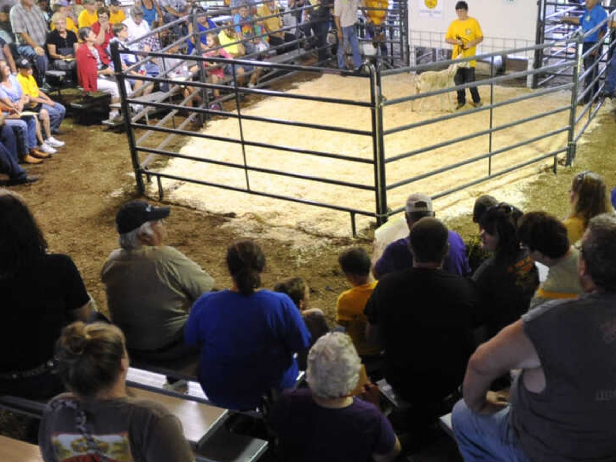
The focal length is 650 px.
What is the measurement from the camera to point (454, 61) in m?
5.69

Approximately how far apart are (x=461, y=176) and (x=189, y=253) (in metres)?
3.29

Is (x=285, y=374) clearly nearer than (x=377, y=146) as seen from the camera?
Yes

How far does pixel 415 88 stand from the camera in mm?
11407

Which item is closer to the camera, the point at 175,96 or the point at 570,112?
the point at 570,112

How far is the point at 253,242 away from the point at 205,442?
912 mm

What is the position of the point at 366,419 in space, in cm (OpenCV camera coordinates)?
(24, 75, 258)

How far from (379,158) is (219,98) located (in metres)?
6.14

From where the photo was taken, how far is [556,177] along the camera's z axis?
24.3ft

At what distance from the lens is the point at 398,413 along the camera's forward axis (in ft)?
10.8

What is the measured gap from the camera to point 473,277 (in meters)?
3.46

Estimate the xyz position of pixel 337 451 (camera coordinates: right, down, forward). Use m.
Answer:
(0.12, 0.89, 2.62)

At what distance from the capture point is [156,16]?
46.6 feet

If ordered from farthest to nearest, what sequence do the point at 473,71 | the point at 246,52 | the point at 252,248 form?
the point at 246,52 > the point at 473,71 > the point at 252,248

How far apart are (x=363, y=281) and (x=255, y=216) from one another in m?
3.51

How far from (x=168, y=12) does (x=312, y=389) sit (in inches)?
540

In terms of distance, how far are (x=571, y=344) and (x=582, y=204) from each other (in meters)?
2.09

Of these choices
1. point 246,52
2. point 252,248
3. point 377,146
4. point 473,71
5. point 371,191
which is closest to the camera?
point 252,248

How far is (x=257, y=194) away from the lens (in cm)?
698

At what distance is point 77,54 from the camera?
11.8 meters

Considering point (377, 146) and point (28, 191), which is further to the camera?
point (28, 191)

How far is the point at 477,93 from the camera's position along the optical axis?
423 inches

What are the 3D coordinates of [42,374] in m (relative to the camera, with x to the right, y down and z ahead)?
(-1.26, 0.71, 3.52)
